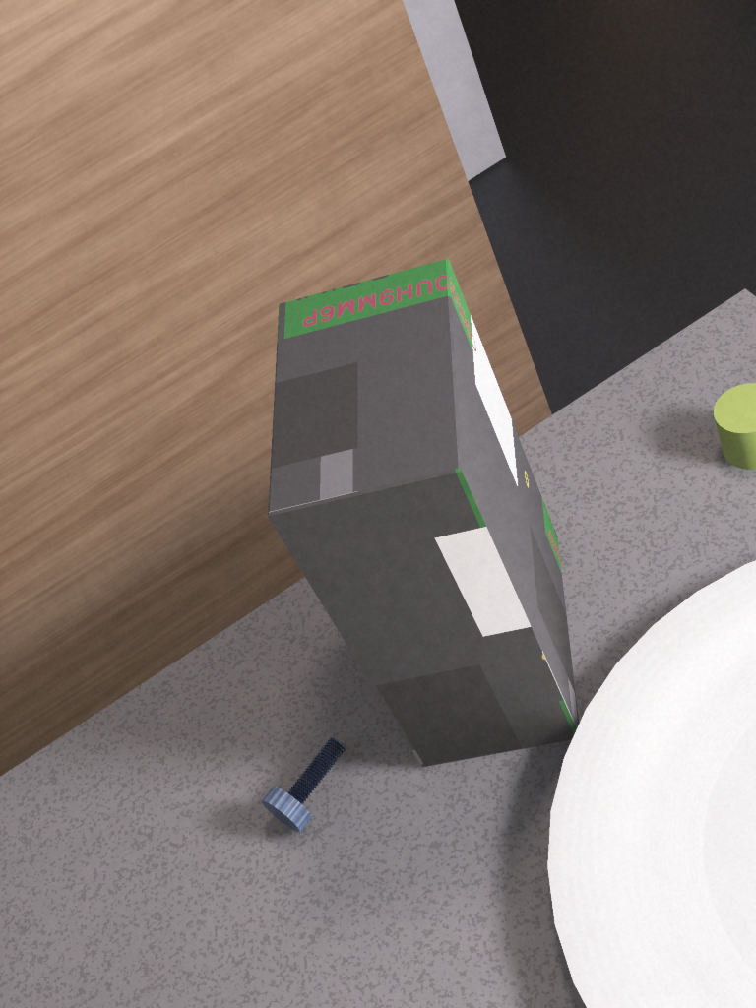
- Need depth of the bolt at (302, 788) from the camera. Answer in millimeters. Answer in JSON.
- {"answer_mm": 567}
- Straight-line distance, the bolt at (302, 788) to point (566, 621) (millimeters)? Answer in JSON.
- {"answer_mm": 123}
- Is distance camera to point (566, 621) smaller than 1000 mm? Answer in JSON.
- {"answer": true}
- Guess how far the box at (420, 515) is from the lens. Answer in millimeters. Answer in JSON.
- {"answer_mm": 456}
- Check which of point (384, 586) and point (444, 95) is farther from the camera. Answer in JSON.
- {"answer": "point (444, 95)"}
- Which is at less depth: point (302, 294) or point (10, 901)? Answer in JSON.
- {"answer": "point (10, 901)"}
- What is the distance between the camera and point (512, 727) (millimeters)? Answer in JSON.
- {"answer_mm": 548}
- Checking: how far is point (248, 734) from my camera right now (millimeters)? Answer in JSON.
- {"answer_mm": 607}
